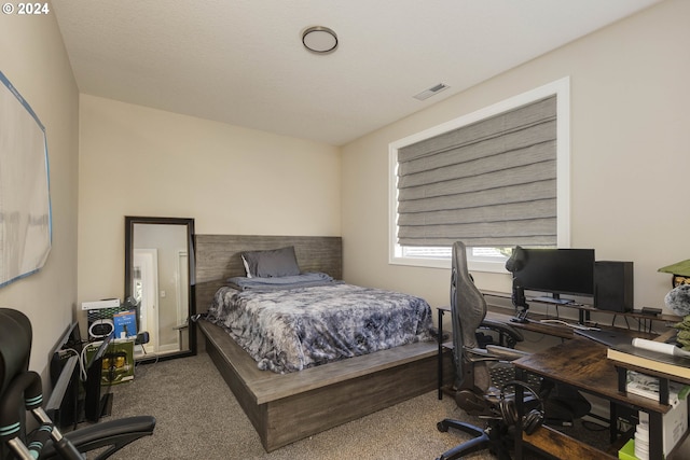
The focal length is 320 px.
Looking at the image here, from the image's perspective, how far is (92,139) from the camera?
3.25 m

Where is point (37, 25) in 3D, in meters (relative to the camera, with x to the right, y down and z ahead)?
(-1.63, -1.09, 1.69)

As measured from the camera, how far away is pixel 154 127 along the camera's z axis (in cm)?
357

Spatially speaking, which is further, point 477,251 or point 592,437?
point 477,251

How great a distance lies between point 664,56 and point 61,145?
4.11 metres

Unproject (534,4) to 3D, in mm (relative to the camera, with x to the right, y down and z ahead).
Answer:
(1211, -1443, 2043)

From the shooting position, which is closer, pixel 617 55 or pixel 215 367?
pixel 617 55

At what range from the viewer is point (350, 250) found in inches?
185

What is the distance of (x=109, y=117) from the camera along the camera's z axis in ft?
11.0

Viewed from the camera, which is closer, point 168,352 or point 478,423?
point 478,423

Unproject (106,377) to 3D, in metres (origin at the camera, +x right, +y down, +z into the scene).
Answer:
(-2.10, 1.30, 2.81)

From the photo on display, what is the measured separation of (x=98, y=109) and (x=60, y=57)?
109 centimetres

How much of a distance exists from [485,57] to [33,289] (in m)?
3.36

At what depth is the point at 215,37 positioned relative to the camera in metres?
2.32

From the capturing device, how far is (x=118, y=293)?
3338mm

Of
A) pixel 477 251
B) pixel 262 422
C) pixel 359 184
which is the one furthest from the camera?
pixel 359 184

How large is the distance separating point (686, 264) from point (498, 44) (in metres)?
1.87

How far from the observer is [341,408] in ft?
7.32

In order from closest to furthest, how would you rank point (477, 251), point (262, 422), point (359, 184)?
point (262, 422), point (477, 251), point (359, 184)

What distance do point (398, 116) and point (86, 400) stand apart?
3.88 metres

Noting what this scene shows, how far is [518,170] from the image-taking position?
276cm

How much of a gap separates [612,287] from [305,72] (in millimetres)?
2801

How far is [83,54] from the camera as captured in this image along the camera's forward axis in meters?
2.54
